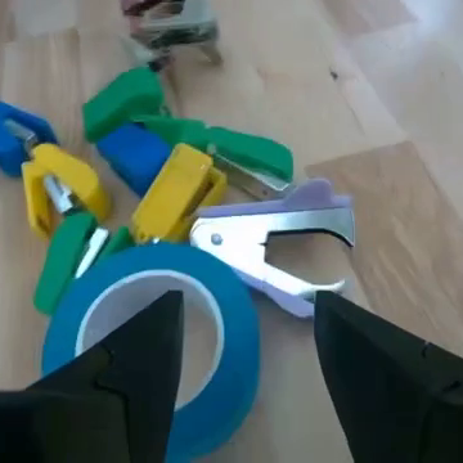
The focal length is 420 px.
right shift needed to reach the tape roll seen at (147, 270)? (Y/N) N
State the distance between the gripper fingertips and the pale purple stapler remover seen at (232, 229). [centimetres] around 4.0 centimetres
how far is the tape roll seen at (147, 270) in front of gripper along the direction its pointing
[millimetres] around 19 millimetres
